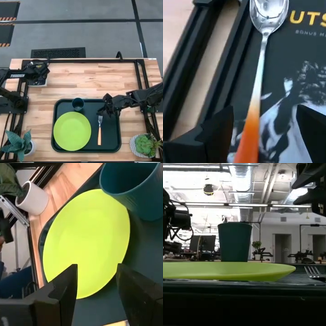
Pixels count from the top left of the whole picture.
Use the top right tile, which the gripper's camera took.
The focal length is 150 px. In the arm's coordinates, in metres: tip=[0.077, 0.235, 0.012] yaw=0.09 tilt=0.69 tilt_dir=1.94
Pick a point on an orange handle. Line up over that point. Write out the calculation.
Orange handle: pixel (249, 126)
Where the gripper would land: (266, 112)
Gap right in the picture ~ -0.012 m
Gap up in the picture ~ -0.010 m
Picture right, in the arm's axes = (cos(yaw), sin(yaw)) = (cos(0.09), sin(0.09)) = (0.996, 0.090)
Picture up, in the arm's axes = (-sin(yaw), cos(yaw)) = (-0.090, 0.996)
Move = gap right * picture right + gap up * picture up = -0.012 * (0.996, 0.090) + (-0.010) * (-0.090, 0.996) = (-0.011, -0.011) m
Target = tip + move = (0.077, 0.235) + (-0.011, -0.011) = (0.066, 0.224) m
Distance to move = sqrt((-0.011)**2 + (-0.011)**2) = 0.016 m
Already lined up (within 0.02 m)? 0.016 < 0.02, so yes
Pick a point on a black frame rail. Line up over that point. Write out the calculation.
Black frame rail: pixel (188, 80)
Where the gripper would land: (266, 112)
Gap right in the picture ~ -0.068 m
Gap up in the picture ~ 0.030 m
Picture right, in the arm's axes = (cos(yaw), sin(yaw)) = (cos(0.09), sin(0.09)) = (0.996, 0.090)
Picture up, in the arm's axes = (-sin(yaw), cos(yaw)) = (-0.090, 0.996)
Move = gap right * picture right + gap up * picture up = -0.068 * (0.996, 0.090) + 0.030 * (-0.090, 0.996) = (-0.070, 0.024) m
Target = tip + move = (0.077, 0.235) + (-0.070, 0.024) = (0.007, 0.259) m
Distance to move = sqrt((-0.070)**2 + 0.024**2) = 0.074 m
Already lined up (within 0.02 m)? 0.074 >= 0.02, so no
